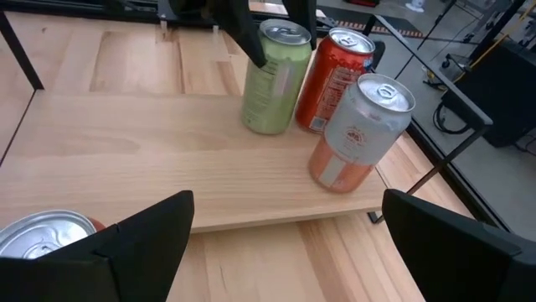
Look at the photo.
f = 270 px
Estimate the silver-and-peach can at pixel (356, 133)'s real width, not how big it looks in the image. Answer in centimeters. Answer in a sentence. The span of the silver-and-peach can at pixel (356, 133) from edge to edge is 6.3 centimeters.
To grasp the pale green can at pixel (272, 80), what opening width is needed, in centimeters? Answer in a sentence. The width across the pale green can at pixel (272, 80) works out to 6.3 centimeters.
hey which is further back, the red can at pixel (336, 75) or the silver-and-peach can at pixel (356, 133)
Answer in a sentence. Of the pair the red can at pixel (336, 75) and the silver-and-peach can at pixel (356, 133), the one farther out is the red can.
Whats the length of the pale green can at pixel (272, 80)
Answer in centimeters. Answer in a sentence. The estimate for the length of the pale green can at pixel (272, 80) is 13.6 centimeters.
Need depth of the pale green can at pixel (272, 80) from the camera. Answer in centimeters. Answer in a sentence. From where the picture was taken, the pale green can at pixel (272, 80) is about 29.1 centimeters away.
Find the depth of the light-wood shelf at pixel (151, 159). Answer in centimeters. Answer in a sentence. In camera coordinates, the light-wood shelf at pixel (151, 159) has a depth of 29.6 centimeters.
What's the real length of the silver-and-peach can at pixel (356, 133), longest dimension, in centimeters? Answer in a sentence. The span of the silver-and-peach can at pixel (356, 133) along its longest direction is 13.4 centimeters.
